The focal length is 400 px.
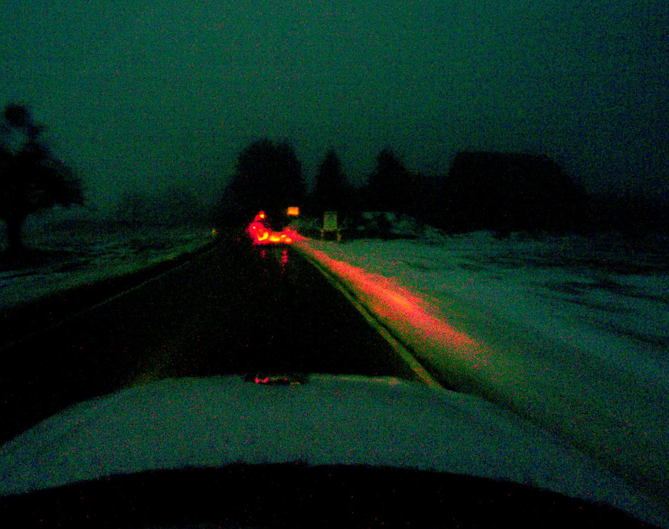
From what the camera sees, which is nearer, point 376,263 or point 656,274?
point 656,274

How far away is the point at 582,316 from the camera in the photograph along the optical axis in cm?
716

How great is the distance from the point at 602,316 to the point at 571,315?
0.50m

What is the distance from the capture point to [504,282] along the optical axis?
10.5 meters

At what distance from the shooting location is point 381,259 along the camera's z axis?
1752cm

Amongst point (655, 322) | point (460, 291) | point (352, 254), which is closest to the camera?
point (655, 322)

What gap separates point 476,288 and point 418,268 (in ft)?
13.9

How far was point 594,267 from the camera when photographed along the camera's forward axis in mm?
14194

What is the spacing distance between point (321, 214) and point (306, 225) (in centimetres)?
634

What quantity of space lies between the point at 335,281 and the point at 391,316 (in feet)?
12.5

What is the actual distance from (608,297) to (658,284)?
2.35m

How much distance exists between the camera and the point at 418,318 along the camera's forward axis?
6391mm

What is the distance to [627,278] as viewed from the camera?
11.4 meters

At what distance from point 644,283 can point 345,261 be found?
7.45 meters

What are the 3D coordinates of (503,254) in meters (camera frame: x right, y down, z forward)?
(7.81, -0.57, 20.65)

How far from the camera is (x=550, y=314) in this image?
23.5ft

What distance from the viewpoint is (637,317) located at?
23.6 feet

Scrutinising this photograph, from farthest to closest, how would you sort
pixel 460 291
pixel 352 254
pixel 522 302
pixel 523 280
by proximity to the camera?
pixel 352 254, pixel 523 280, pixel 460 291, pixel 522 302

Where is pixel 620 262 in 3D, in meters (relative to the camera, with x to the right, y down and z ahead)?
(10.19, -0.22, 16.49)

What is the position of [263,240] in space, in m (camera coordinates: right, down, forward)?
(-4.35, -1.46, 23.70)

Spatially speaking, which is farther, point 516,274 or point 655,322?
point 516,274

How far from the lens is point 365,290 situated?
918cm

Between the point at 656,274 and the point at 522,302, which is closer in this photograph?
the point at 522,302
